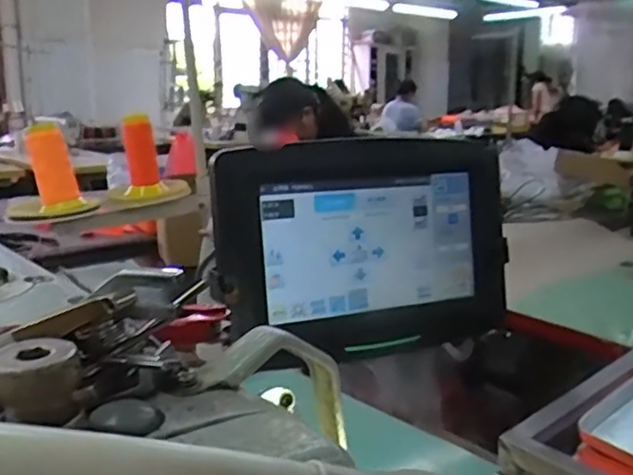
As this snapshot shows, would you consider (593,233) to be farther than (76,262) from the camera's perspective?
Yes

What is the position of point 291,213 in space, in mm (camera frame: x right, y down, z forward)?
(-15, -14, 404)

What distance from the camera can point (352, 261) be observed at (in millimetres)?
421

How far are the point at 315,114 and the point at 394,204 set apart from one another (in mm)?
1640

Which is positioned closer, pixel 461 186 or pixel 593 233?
pixel 461 186

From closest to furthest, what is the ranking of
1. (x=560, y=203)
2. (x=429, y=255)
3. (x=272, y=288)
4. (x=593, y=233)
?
(x=272, y=288), (x=429, y=255), (x=593, y=233), (x=560, y=203)

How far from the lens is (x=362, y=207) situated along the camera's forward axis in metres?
0.43

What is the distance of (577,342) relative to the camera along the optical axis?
45.59 inches

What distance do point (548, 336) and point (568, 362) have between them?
0.181ft

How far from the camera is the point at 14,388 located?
12.1cm

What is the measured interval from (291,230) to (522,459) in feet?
1.62

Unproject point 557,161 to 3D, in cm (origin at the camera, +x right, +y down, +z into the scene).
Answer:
(80.9, -25.5, 221.0)

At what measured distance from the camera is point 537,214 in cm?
189.9

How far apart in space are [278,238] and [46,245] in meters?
1.24

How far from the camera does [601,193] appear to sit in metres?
2.19

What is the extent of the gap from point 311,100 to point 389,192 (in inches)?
63.62

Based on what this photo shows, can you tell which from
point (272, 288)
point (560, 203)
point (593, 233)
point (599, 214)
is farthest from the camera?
point (599, 214)

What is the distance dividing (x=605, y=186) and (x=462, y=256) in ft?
6.05

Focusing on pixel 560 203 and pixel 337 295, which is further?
pixel 560 203

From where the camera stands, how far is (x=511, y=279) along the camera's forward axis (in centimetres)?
223.7

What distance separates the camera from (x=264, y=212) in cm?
39.7

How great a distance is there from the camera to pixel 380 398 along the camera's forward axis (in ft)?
4.50

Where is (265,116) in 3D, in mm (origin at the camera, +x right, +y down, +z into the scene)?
(-174, -412, 2246)
